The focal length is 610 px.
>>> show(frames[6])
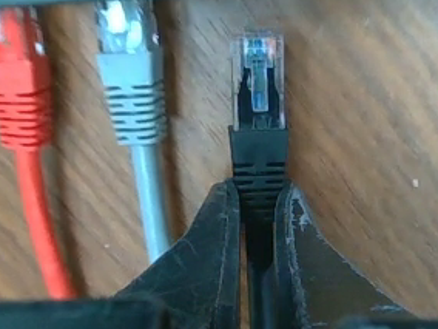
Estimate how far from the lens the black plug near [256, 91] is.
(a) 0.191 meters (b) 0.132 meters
b

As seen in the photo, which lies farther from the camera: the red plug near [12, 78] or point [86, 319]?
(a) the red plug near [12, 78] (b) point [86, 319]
a

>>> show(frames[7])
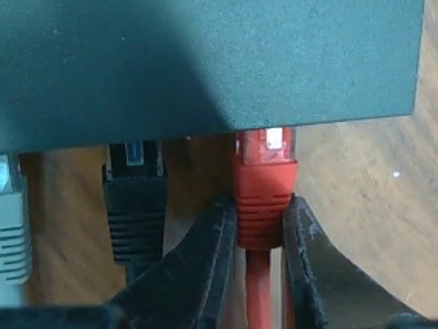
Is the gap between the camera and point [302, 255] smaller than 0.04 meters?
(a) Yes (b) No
b

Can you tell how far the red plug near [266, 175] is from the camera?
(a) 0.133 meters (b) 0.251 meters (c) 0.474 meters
a

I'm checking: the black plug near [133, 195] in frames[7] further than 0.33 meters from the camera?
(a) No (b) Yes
a

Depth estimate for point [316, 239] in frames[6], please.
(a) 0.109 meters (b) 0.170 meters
a

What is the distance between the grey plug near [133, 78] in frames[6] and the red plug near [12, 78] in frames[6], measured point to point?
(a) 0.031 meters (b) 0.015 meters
a

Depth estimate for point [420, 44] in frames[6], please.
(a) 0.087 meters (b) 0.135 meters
b

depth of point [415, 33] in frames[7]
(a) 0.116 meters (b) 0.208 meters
a

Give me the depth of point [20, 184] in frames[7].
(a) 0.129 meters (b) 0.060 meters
a

